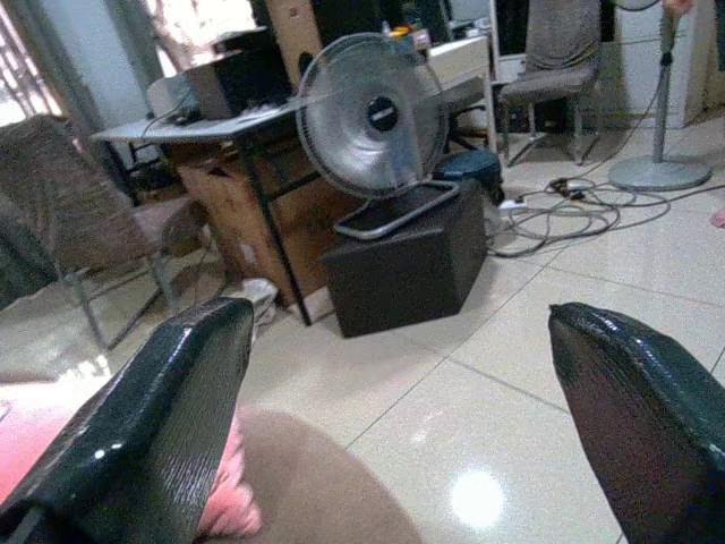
**Question:** Work out how far pixel <20, 196> is from the camera's viewpoint. Measure in feet. Leave out the unit.
**Answer:** 4.4

**Question:** Need to know if pixel <351, 154> is further from the camera than pixel <350, 494>.
**Answer:** yes

**Question:** How much extra depth does pixel <293, 104> have over pixel <407, 421>, in feet? Leave out the unit.
**Answer:** 0.8

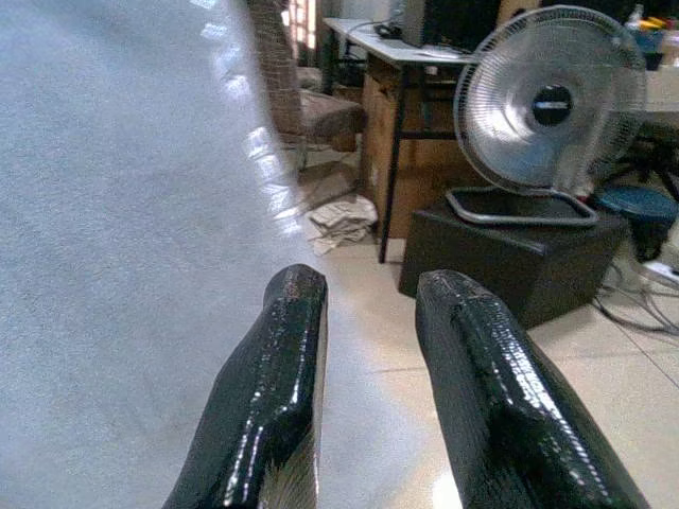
**Question:** Work out how far pixel <627, 122> is from the camera's viewpoint. Measure in feet. Leave out the unit.
**Answer:** 3.4

**Question:** Need to know if pixel <599, 90> is further from the camera than pixel <465, 319>.
**Answer:** yes

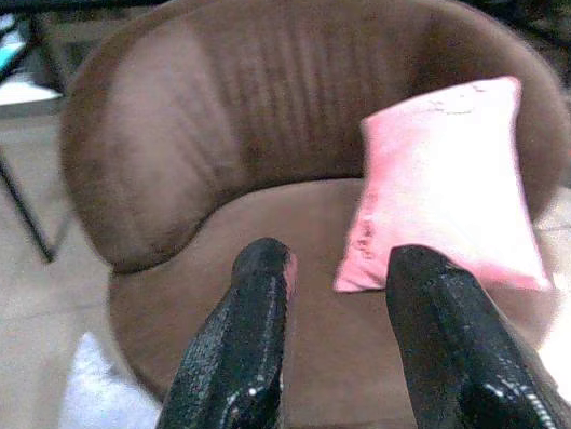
**Question:** Work out how far pixel <474, 15> is from the camera's viewpoint. Measure in feet. Leave out the unit.
**Answer:** 2.7

**Question:** Need to know if pixel <435, 181> is further from the camera than pixel <323, 128>.
**Answer:** no

